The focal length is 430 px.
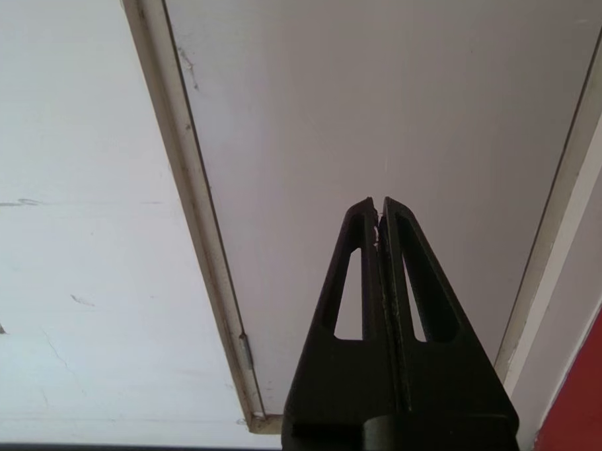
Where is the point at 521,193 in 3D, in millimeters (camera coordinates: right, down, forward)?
(333, -48, 618)

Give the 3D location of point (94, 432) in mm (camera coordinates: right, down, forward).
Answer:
(-514, 521, 1110)

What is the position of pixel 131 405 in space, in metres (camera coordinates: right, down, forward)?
(-0.388, 0.415, 1.017)

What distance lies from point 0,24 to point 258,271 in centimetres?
47.5

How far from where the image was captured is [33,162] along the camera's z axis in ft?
2.071

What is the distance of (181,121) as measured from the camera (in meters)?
0.603

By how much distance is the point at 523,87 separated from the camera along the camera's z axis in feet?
1.724

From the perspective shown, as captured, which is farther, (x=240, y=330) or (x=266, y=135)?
(x=240, y=330)

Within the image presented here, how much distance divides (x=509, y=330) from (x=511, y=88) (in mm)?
490

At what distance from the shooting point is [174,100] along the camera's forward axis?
58.6 centimetres

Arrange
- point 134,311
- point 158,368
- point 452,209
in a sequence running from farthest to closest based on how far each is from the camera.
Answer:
point 158,368, point 134,311, point 452,209

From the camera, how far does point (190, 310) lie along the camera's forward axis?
793 mm

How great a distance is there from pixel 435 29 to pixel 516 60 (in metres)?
0.110

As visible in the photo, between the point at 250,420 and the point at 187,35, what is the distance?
0.865m

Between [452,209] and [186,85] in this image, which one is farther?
[452,209]

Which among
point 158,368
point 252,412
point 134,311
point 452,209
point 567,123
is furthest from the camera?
point 252,412

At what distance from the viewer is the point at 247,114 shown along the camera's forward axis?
1.926 feet

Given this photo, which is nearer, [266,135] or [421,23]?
[421,23]

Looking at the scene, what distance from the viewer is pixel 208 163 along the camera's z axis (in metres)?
0.638

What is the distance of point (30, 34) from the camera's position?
0.525 metres

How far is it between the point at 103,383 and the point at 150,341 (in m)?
0.210

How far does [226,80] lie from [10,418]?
3.436 ft

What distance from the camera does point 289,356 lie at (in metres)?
0.904
